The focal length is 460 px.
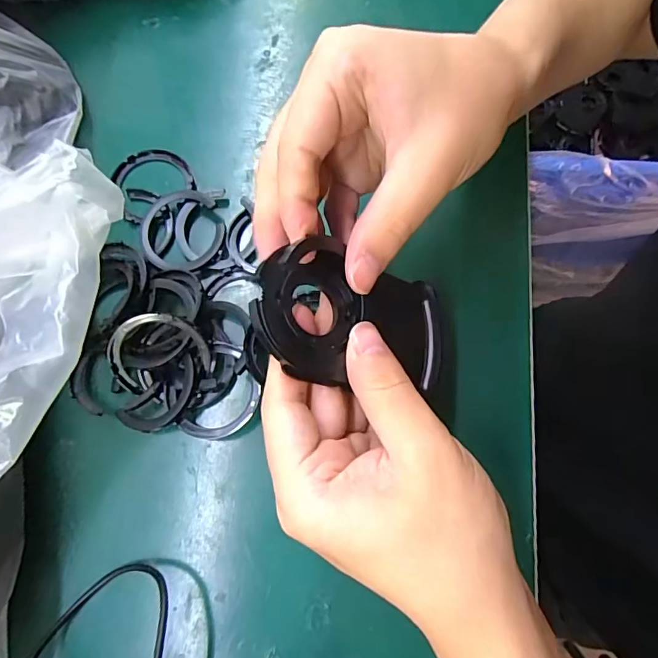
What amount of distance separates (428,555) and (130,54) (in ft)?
1.161

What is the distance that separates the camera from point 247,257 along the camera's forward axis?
274mm

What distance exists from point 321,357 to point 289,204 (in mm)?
58

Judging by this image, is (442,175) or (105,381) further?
(105,381)

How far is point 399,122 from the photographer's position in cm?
17.5

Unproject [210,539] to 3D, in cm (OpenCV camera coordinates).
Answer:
(-6.1, 10.8, 23.8)

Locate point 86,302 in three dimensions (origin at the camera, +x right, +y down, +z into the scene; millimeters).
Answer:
(-102, -11, 199)

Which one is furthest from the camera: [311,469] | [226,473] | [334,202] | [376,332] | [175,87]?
[175,87]

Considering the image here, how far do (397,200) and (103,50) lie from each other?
0.267 m

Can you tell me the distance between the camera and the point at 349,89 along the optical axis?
0.552 ft

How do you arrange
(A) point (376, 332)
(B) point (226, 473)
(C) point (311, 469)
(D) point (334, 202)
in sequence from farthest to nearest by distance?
(B) point (226, 473) → (D) point (334, 202) → (A) point (376, 332) → (C) point (311, 469)

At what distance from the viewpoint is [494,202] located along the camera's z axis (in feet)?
0.811

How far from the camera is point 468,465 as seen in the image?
16.0cm

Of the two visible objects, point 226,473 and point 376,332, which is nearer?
point 376,332

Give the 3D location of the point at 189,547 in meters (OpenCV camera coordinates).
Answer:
(-0.071, 0.112, 0.237)

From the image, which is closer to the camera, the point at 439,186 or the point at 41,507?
the point at 439,186

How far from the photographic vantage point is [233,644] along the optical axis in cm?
22.4

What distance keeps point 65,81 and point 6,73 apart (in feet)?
0.111

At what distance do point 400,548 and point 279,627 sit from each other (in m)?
0.120

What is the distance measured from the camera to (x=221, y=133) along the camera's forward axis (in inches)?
11.96

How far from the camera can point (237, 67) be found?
1.042 ft

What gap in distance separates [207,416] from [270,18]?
0.274m

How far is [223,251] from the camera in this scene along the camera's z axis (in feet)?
0.903
